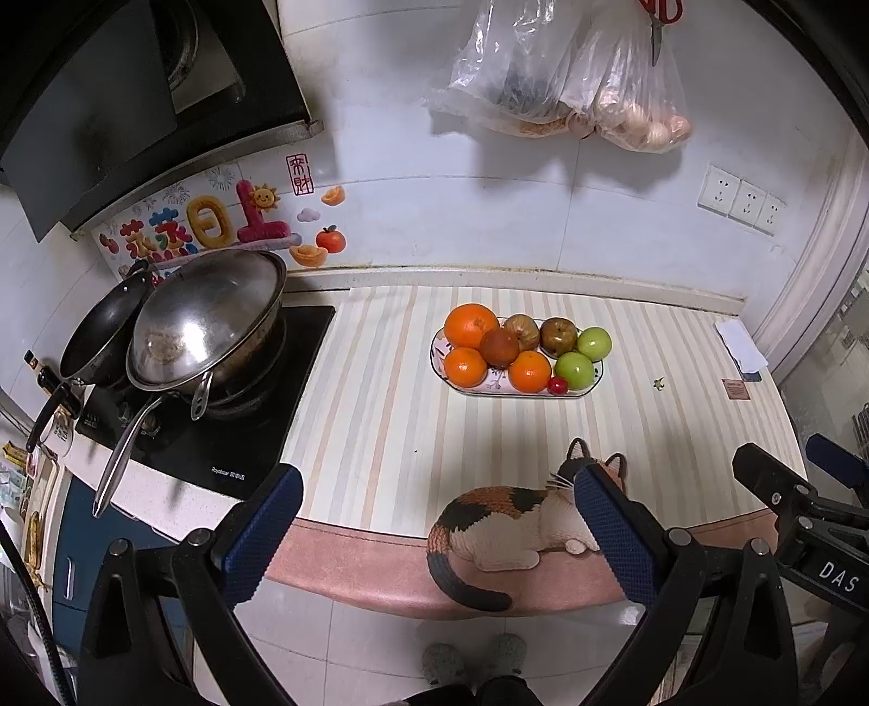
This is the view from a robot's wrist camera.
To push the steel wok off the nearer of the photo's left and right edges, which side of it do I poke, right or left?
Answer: right
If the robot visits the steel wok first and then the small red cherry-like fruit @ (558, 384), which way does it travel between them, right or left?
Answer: right
